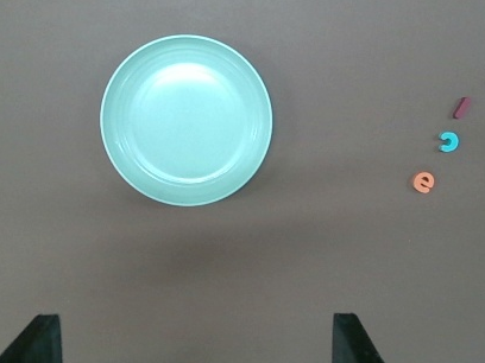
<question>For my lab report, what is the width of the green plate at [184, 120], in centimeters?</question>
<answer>19.6</answer>
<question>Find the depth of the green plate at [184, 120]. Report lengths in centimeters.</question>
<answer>54.8</answer>
